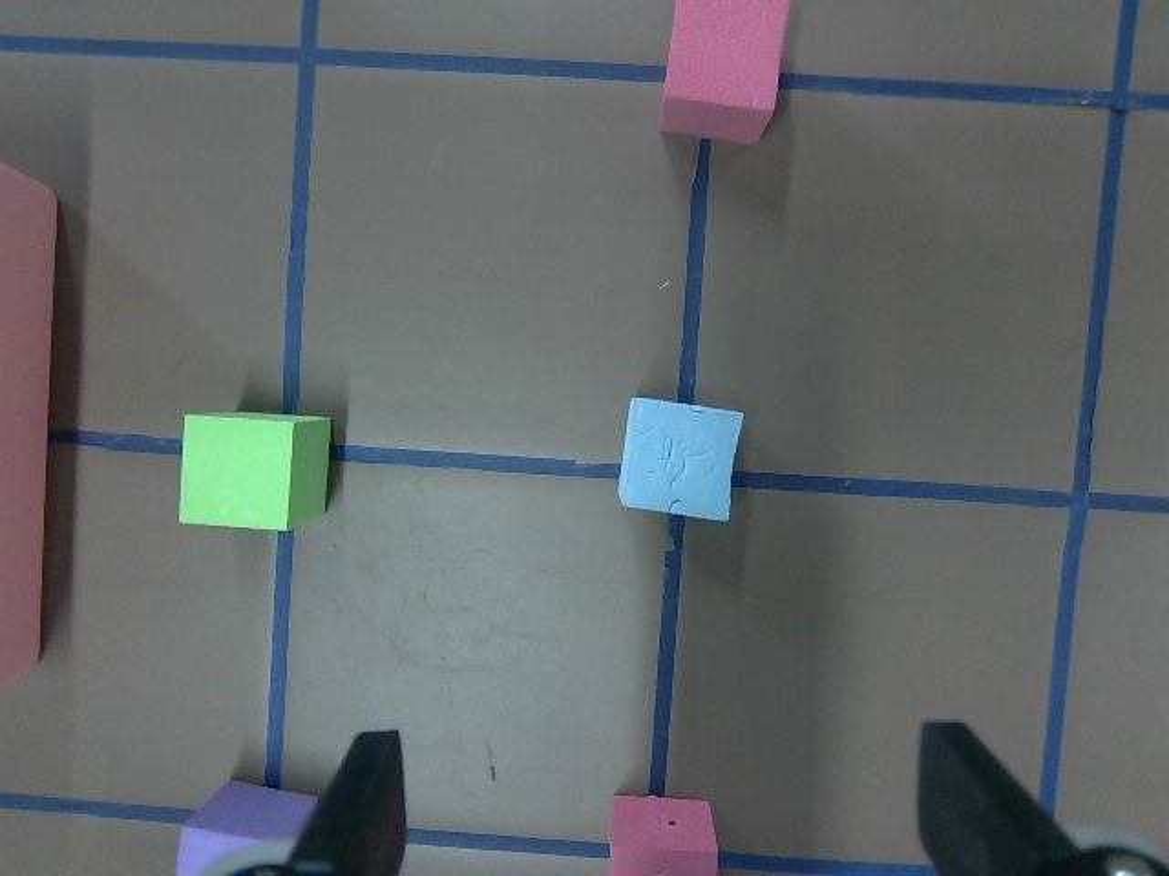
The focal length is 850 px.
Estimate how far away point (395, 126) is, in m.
0.51
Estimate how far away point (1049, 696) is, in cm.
51.5
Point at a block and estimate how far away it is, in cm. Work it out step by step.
Location: (680, 446)
Edges: (672, 512), (687, 405)
Apparent span = √((687 − 672)² + (512 − 405)²) = 108 px
Actual span ≈ 5.8 cm
Distance from the camera = focal length × actual span / apparent span = 850 × 5.8 / 108 = 45.6 cm
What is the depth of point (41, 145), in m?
0.51
